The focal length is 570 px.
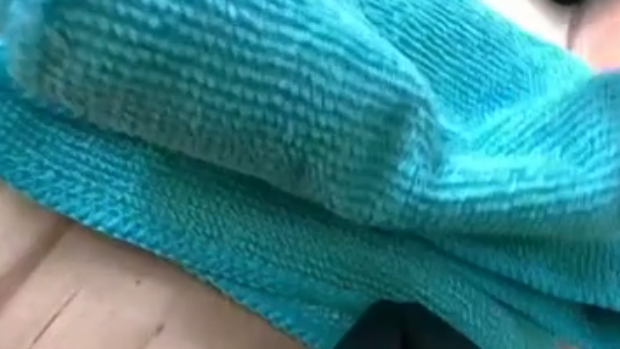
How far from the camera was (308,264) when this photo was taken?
0.10 meters

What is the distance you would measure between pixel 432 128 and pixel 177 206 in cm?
4.6

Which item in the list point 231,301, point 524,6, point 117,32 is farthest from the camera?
point 524,6

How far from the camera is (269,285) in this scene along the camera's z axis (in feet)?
0.33

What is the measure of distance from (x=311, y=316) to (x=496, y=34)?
2.61 inches

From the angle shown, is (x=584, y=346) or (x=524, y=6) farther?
(x=524, y=6)

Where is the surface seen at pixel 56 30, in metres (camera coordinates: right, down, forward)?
(-0.034, -0.019, 0.081)

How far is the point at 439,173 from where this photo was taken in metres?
0.10

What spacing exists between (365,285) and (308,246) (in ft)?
0.04

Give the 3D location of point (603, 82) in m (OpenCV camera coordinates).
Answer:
(0.052, -0.016, 0.098)

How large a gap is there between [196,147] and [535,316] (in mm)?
75

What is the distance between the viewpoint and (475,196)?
9.5cm

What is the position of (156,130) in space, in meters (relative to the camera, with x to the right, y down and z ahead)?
(-0.024, -0.007, 0.091)

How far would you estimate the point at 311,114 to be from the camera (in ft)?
0.29

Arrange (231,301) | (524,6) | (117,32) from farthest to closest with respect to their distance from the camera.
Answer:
(524,6) > (231,301) > (117,32)

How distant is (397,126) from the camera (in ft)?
0.30

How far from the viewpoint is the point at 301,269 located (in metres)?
0.10

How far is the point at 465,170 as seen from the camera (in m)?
0.10

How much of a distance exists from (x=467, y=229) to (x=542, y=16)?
11.2 centimetres

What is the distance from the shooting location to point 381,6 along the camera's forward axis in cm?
11.1

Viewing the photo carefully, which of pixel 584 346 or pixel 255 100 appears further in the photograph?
pixel 584 346

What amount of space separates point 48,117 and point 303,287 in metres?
0.05

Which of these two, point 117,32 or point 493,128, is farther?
point 493,128
